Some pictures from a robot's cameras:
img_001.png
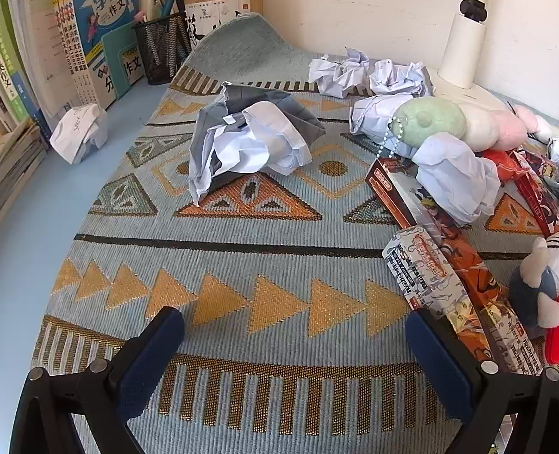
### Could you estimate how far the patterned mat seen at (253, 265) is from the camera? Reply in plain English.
The distance from the camera to the patterned mat seen at (253, 265) comes out to 5.1 inches.

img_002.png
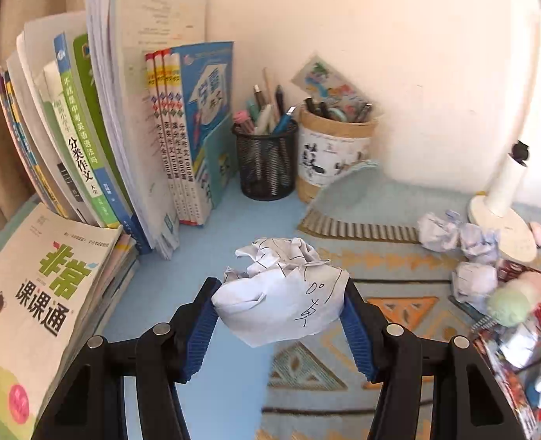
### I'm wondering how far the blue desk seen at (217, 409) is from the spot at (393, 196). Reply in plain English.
The segment joining the spot at (393, 196) and the blue desk seen at (217, 409) has a length of 13.1 inches.

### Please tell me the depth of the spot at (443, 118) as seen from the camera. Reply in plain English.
From the look of it, the spot at (443, 118) is 10.7 inches from the camera.

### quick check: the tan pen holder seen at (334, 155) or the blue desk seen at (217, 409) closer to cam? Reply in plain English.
Comparing the tan pen holder seen at (334, 155) with the blue desk seen at (217, 409), the nearer to the camera is the blue desk.

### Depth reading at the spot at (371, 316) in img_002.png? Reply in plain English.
The estimated depth of the spot at (371, 316) in img_002.png from the camera is 3.1 inches.

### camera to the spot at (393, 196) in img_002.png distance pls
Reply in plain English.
Relative to the camera, the spot at (393, 196) in img_002.png sits at a depth of 12.4 inches.

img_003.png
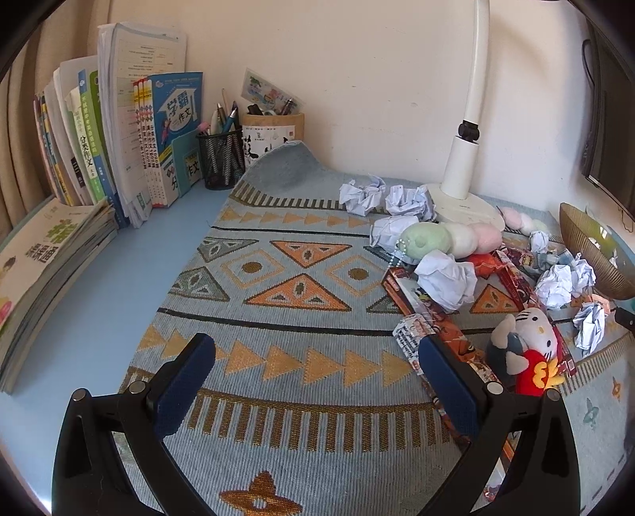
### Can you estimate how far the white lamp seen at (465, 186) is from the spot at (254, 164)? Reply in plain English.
The spot at (254, 164) and the white lamp seen at (465, 186) sit about 12.9 inches from each other.

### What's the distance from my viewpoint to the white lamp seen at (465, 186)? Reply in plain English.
The distance from the camera to the white lamp seen at (465, 186) is 12.9 inches.

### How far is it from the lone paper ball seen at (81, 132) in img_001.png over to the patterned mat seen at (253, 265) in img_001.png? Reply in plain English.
The lone paper ball seen at (81, 132) in img_001.png and the patterned mat seen at (253, 265) in img_001.png are 8.2 inches apart.

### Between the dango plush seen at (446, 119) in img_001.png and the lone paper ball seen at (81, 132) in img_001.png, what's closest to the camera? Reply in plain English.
Checking the dango plush seen at (446, 119) in img_001.png against the lone paper ball seen at (81, 132) in img_001.png, the one with less depth is the dango plush.

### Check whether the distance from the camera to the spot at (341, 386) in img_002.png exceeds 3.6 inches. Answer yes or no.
yes

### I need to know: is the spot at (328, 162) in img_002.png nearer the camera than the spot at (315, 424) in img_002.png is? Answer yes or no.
no

